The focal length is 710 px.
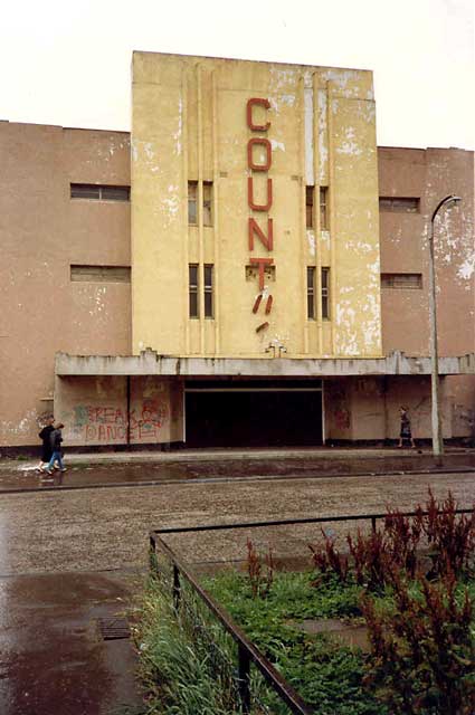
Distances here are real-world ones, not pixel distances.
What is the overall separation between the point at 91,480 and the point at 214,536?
28.9ft

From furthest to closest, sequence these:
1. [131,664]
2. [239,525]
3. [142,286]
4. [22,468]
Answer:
[142,286], [22,468], [239,525], [131,664]

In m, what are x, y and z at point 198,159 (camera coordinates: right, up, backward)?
(-1.55, 7.84, -28.06)

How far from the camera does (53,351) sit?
27.5 metres

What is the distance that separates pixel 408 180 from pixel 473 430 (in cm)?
1123

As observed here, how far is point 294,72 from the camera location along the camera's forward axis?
29062 millimetres

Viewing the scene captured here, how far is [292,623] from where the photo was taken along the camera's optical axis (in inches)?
247

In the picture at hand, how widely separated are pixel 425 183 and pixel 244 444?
45.0ft

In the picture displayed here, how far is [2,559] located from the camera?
9641 mm

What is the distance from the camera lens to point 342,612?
6625 millimetres

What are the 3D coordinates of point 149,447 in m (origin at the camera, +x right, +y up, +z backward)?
(-3.45, -3.51, -27.73)

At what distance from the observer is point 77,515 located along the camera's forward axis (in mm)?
13461

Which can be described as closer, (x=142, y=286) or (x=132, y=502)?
(x=132, y=502)

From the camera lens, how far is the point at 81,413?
27062 mm

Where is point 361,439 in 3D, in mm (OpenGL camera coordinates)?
(5124, -3393, -29328)

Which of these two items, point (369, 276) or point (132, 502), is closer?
point (132, 502)

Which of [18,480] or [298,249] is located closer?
[18,480]

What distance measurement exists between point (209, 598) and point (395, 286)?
1080 inches

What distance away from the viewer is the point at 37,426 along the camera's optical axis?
27188 mm

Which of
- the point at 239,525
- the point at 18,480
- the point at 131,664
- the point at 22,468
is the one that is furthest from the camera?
the point at 22,468

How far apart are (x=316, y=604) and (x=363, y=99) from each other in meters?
26.9

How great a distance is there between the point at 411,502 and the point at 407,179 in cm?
1999

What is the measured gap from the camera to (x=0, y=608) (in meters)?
7.22
